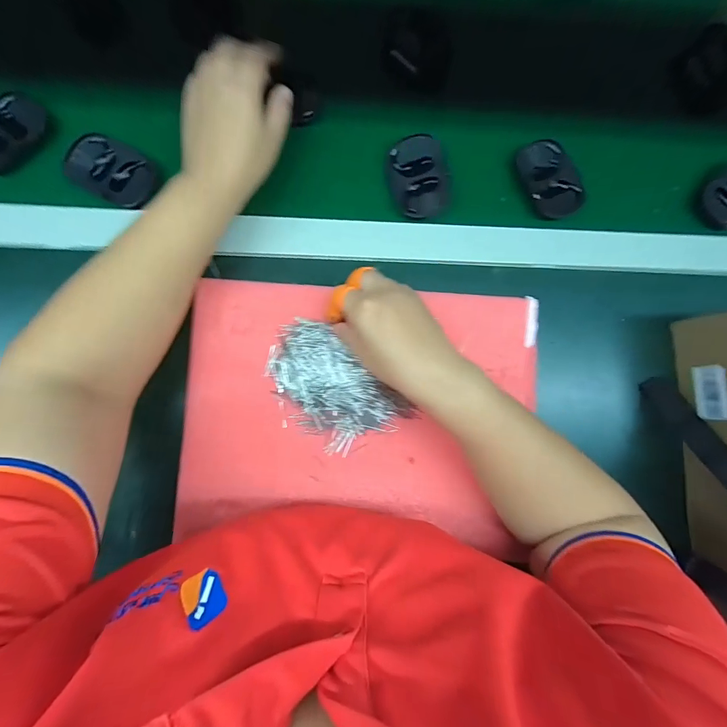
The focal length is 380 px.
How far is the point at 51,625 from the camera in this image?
0.555 feet

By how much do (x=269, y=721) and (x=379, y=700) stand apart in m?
0.05

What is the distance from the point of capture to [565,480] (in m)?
0.31

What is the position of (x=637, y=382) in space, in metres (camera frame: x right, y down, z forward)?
(0.294, 0.021, 0.406)

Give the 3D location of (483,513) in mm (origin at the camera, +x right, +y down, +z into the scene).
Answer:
(116, 144, 364)

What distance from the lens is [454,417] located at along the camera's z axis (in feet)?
0.98

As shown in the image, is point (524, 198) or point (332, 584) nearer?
point (332, 584)

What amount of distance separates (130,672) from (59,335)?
20.7cm

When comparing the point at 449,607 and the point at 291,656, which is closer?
the point at 291,656

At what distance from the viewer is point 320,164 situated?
1.312 feet

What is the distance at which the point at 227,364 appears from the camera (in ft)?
1.21

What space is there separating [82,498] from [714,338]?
1.768 feet

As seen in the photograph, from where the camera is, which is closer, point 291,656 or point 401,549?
point 291,656

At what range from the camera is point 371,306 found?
30.7cm

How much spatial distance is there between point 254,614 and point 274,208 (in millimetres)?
352

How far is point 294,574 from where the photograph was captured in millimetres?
241

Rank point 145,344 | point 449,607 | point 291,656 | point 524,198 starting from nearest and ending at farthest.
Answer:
point 291,656
point 449,607
point 145,344
point 524,198

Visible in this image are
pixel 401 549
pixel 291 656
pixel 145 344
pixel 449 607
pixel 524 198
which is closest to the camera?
pixel 291 656

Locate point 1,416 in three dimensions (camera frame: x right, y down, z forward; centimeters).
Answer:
(-22.1, 3.2, 23.1)

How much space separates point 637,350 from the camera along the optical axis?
41.1cm

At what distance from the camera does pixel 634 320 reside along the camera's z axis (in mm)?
409

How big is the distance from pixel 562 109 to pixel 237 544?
63.9 cm

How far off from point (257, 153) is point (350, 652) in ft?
1.24
